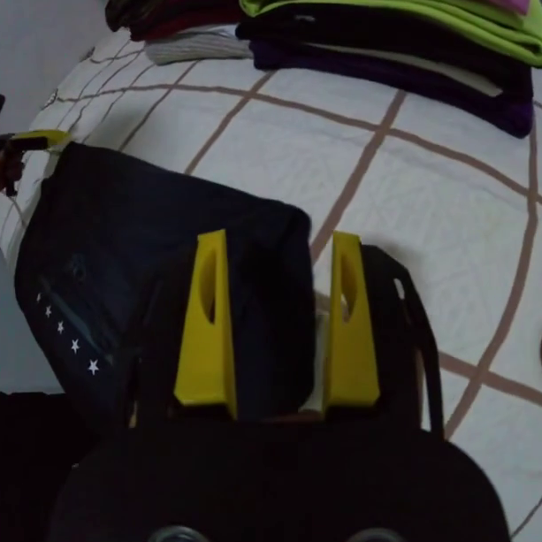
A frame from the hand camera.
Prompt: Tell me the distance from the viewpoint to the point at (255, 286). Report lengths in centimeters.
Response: 27.7 centimeters

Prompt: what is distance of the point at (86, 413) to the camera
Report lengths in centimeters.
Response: 29.6 centimeters

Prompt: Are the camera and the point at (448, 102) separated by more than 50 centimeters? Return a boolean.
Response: False

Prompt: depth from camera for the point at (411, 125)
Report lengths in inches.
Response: 10.5 inches

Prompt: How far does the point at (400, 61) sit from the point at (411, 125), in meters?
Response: 0.109 meters

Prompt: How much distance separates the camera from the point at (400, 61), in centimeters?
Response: 25.1 centimeters

